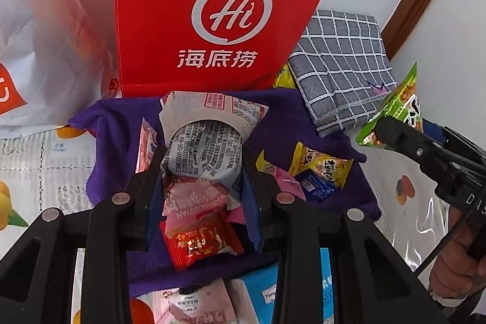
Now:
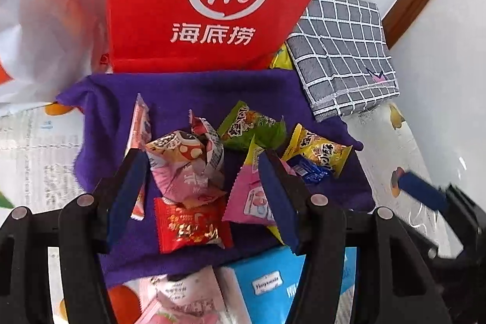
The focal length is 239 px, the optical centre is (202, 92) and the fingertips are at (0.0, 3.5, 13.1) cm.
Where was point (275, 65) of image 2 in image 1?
[278, 85]
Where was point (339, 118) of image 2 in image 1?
[342, 133]
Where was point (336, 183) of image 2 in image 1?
[340, 195]
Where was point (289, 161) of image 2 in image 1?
[297, 177]
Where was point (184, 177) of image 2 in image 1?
[192, 193]
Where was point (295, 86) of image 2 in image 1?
[298, 104]
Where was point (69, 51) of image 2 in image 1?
[80, 77]
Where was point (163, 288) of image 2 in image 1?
[175, 300]
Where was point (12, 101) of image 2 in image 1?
[25, 124]
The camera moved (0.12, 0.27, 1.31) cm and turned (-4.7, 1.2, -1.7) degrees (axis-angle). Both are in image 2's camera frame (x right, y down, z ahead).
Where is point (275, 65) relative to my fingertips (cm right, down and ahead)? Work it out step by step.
In image 1: (278, 85)
Lens distortion: small
Corrected for the turn = (278, 85) rotated by (4.7, -1.2, 1.7) degrees = (273, 68)
Parallax in y = 68 − 65 = 3 px, too small to triangulate
Depth by eye ≈ 35.1 cm
Right of the camera ≈ 11.1 cm
Down from the camera ≈ -4.1 cm
From the fingertips = (right, down, depth) − fingertips = (11.1, -4.1, 35.1) − (0.0, 3.5, 13.1) = (11.1, -7.6, 22.0) cm
Between the fingers? no
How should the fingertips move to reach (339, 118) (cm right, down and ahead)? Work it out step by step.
In image 1: (342, 133)
Lens distortion: too large to triangulate
Depth by eye ≈ 30.4 cm
Right of the camera ≈ 19.9 cm
Down from the camera ≈ 3.8 cm
From the fingertips = (right, down, depth) − fingertips = (19.9, 3.8, 30.4) − (0.0, 3.5, 13.1) = (19.9, 0.3, 17.3) cm
Between the fingers? no
